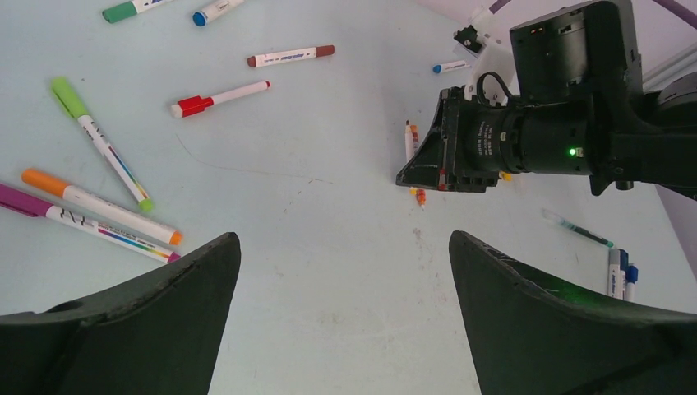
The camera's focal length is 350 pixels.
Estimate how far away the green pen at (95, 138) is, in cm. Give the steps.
Real size: about 14.5 cm
Edge pixels: (54, 79), (147, 211)
Size in pixels = sqrt((147 - 54)^2 + (211 - 79)^2) = 161 px
Depth = focal length * real size / size in pixels = 350 * 14.5 / 161 = 31.5 cm
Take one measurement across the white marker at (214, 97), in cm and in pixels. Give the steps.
Real size: about 11.0 cm
Edge pixels: (171, 112), (267, 80)
Size in pixels = sqrt((267 - 171)^2 + (112 - 80)^2) = 101 px
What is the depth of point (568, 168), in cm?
26.0
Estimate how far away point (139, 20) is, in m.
0.370
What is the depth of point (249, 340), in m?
0.295
